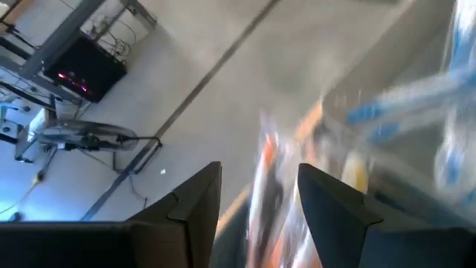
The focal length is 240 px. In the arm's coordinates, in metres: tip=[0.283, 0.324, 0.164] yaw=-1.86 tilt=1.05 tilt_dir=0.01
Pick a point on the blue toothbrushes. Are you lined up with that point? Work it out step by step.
Blue toothbrushes: at (416, 100)
Going straight down, the gripper lands at: (296, 211)
Offset right in the picture ≈ 0.094 m
Offset up in the picture ≈ 0.074 m
Picture right, in the arm's axes = (cos(yaw), sin(yaw)) = (cos(-1.86), sin(-1.86)) = (-0.285, -0.958)
Picture up, in the arm's axes = (-sin(yaw), cos(yaw)) = (0.958, -0.285)
Move = offset right * picture right + offset up * picture up = 0.094 * (-0.285, -0.958) + 0.074 * (0.958, -0.285) = (0.044, -0.111) m
New position = tip + move = (0.283, 0.324) + (0.044, -0.111) = (0.327, 0.213) m
Distance to move = sqrt(0.044^2 + (-0.111)^2) = 0.119 m
Lined up (within 0.02 m)? 0.119 >= 0.02, so no
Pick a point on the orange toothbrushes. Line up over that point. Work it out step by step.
Orange toothbrushes: at (269, 195)
Going straight down, the gripper lands at: (296, 211)
Offset right in the picture ≈ -0.020 m
Offset up in the picture ≈ 0.018 m
Picture right, in the arm's axes = (cos(yaw), sin(yaw)) = (cos(-1.86), sin(-1.86)) = (-0.285, -0.958)
Picture up, in the arm's axes = (-sin(yaw), cos(yaw)) = (0.958, -0.285)
Move = offset right * picture right + offset up * picture up = -0.020 * (-0.285, -0.958) + 0.018 * (0.958, -0.285) = (0.023, 0.014) m
New position = tip + move = (0.283, 0.324) + (0.023, 0.014) = (0.306, 0.338) m
Distance to move = sqrt(0.023^2 + 0.014^2) = 0.027 m
Already lined up (within 0.02 m)? 0.027 >= 0.02, so no
